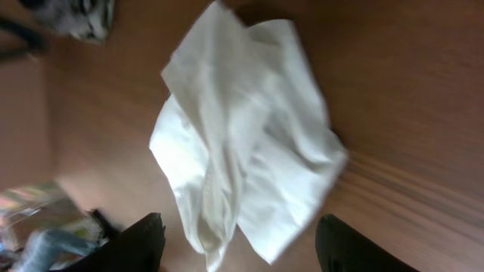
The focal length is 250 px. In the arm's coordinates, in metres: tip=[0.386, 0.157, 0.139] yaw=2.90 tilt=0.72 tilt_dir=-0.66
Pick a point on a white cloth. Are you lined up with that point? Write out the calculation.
White cloth: pixel (249, 152)
Going straight down, the gripper lands at: (346, 156)
Error right in the picture: about -0.075 m
Error up in the picture: about -0.001 m
Picture right, in the arm's axes = (cos(yaw), sin(yaw)) = (cos(2.90), sin(2.90)) = (-0.971, 0.239)
Picture up, in the arm's axes = (-sin(yaw), cos(yaw)) = (-0.239, -0.971)
Move = error right * picture right + error up * picture up = -0.075 * (-0.971, 0.239) + (-0.001) * (-0.239, -0.971) = (0.073, -0.017) m
New position = tip + move = (0.386, 0.157) + (0.073, -0.017) = (0.459, 0.140) m
Length of the move = sqrt(0.073^2 + (-0.017)^2) = 0.075 m
Lined up (within 0.02 m)? 0.075 >= 0.02, so no
